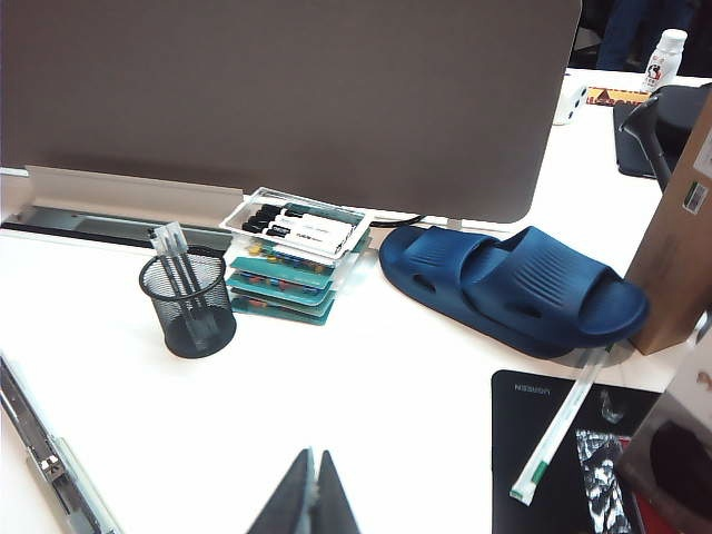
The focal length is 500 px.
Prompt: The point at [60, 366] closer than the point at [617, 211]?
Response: Yes

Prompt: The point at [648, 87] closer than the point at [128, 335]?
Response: No

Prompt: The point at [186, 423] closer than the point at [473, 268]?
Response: Yes

